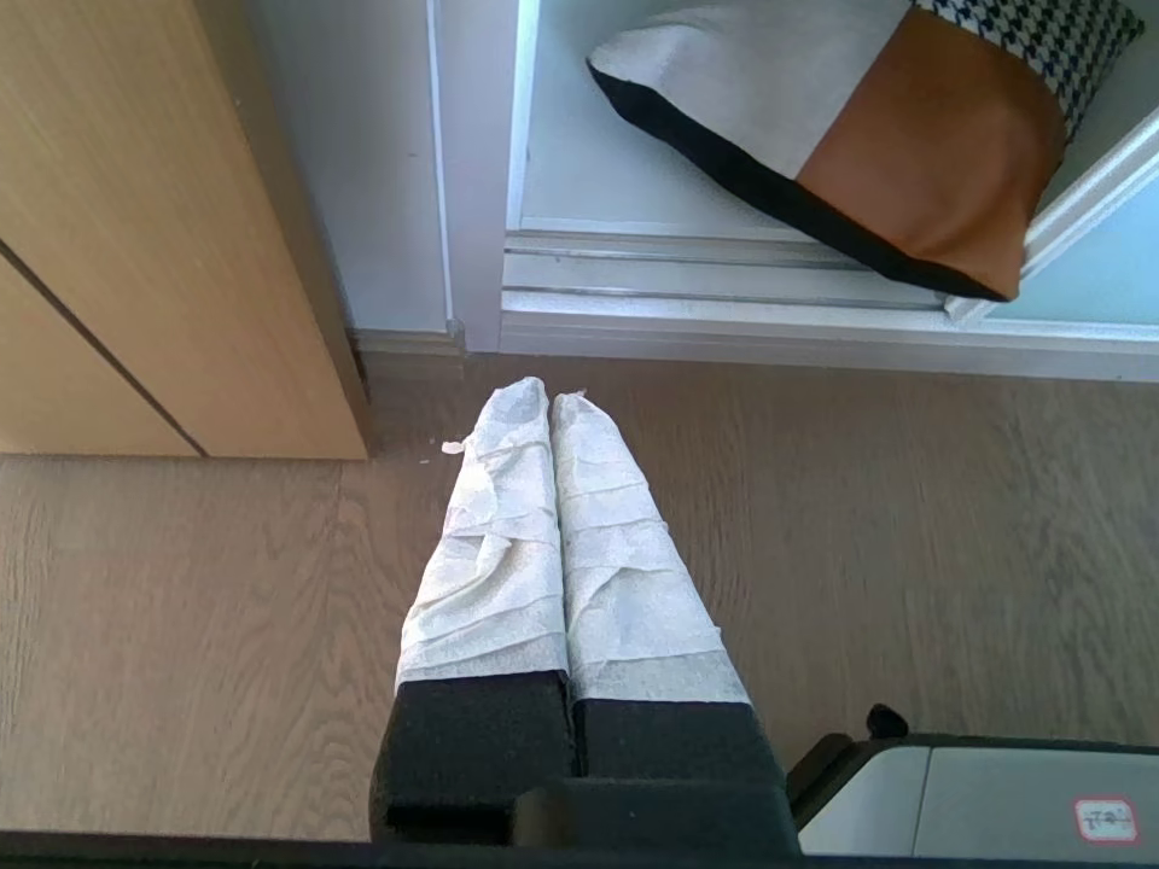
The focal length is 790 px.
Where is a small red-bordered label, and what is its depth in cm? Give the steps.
Position in the image: (1106, 816)
Endpoints: (1076, 820), (1135, 820)
Apparent size = 1135 − 1076 = 59 px
True size ≈ 3.1 cm
Distance from the camera = focal length × true size ÷ apparent size = 790 × 3.1 ÷ 59 = 41.5 cm
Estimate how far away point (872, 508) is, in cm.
73.8
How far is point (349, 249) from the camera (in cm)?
59.5
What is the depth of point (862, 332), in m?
0.74
